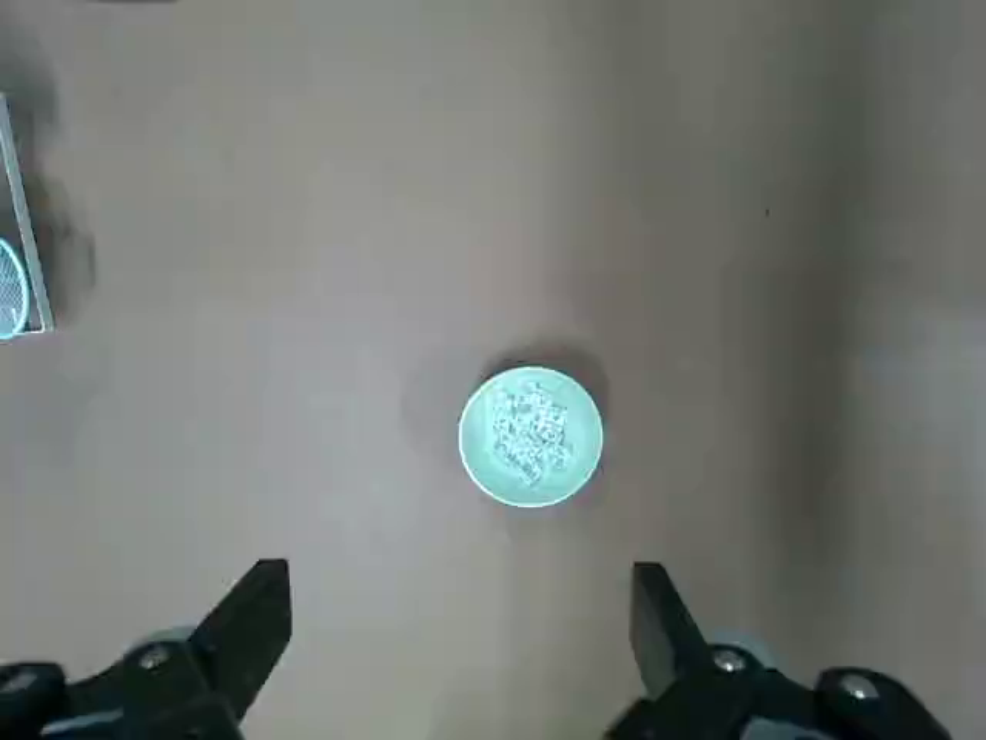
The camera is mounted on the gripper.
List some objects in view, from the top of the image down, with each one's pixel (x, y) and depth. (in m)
- light blue mesh basket: [14, 285], 0.567 m
- light green bowl: [584, 429], 0.579 m

